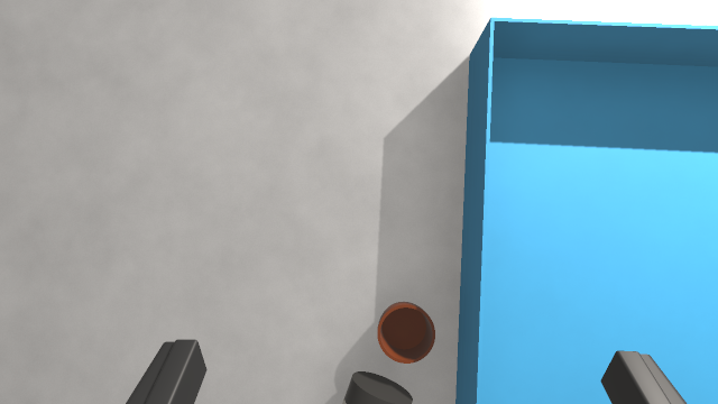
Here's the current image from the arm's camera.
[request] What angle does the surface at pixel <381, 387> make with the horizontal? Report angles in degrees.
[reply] 90 degrees
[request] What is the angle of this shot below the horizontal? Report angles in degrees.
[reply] 86 degrees
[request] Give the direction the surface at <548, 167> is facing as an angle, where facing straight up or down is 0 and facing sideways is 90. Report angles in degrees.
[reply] 0 degrees
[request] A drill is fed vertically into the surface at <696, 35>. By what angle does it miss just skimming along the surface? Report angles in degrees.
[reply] 0 degrees
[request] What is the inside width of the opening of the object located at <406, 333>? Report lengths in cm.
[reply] 3 cm
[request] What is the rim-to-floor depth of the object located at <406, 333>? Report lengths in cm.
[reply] 2 cm
